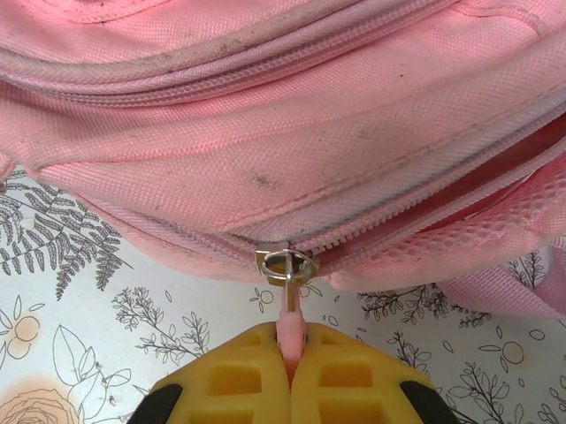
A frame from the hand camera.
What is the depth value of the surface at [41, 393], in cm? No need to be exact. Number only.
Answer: 14
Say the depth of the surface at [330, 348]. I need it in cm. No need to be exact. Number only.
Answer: 8
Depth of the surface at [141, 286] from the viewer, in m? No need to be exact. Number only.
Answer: 0.15
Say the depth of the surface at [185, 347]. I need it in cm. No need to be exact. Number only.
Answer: 15
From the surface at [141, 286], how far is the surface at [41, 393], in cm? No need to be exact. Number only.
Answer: 6
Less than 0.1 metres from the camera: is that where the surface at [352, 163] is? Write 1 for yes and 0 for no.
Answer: 1
